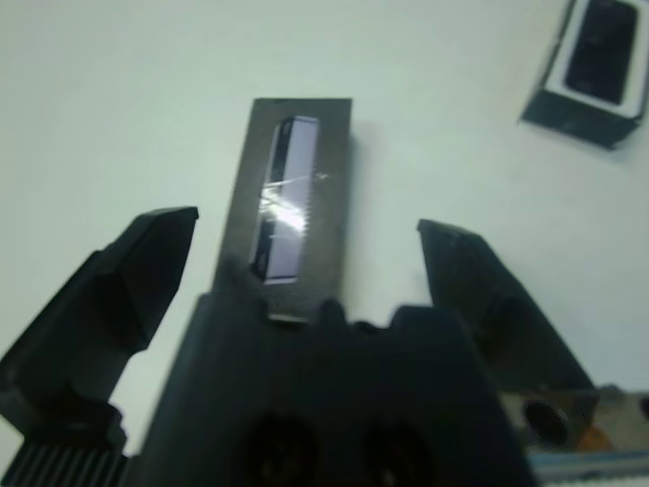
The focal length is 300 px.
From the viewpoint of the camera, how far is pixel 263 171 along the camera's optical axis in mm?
153

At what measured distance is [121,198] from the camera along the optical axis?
0.19 metres

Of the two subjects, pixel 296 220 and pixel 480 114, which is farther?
pixel 480 114

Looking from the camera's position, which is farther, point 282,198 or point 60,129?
point 60,129

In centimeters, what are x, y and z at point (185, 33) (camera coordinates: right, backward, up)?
(-9.8, -23.9, 17.0)

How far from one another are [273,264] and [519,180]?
13.5 cm

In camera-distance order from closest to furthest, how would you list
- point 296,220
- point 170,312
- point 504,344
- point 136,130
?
point 504,344
point 296,220
point 170,312
point 136,130

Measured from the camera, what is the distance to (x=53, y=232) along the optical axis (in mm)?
191

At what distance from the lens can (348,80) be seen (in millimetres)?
197

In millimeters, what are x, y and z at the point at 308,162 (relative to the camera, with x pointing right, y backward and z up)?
(1, -150, 41)

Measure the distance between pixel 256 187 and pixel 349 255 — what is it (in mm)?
59

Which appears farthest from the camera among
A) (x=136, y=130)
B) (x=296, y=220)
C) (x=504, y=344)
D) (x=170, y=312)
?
(x=136, y=130)

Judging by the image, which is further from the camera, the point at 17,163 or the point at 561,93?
the point at 17,163

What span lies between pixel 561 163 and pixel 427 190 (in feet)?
0.23

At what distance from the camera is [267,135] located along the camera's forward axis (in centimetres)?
16.1

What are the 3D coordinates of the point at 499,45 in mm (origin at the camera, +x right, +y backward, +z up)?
(123, -189, 128)

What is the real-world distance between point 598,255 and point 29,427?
20.7 centimetres

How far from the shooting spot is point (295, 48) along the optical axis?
0.703 ft

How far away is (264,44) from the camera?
8.71 inches

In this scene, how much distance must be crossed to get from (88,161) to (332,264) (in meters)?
0.19

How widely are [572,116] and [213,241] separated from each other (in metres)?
0.20

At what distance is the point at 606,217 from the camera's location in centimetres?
14.3

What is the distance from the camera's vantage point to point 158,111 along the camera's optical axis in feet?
0.70
